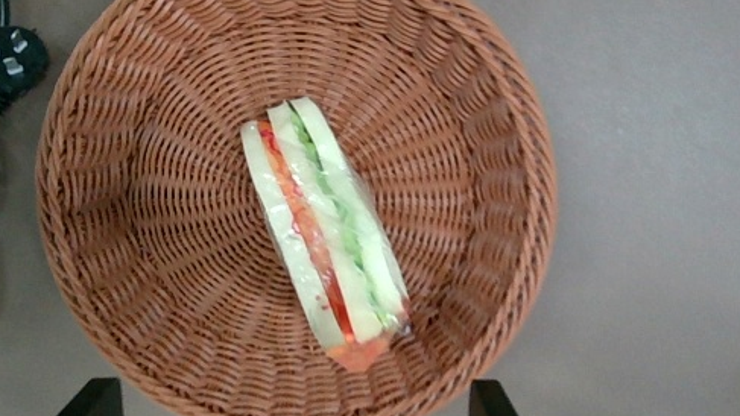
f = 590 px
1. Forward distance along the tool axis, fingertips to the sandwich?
About 134 millimeters
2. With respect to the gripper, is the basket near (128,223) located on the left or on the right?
Left
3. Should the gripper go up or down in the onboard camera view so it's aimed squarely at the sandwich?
Up
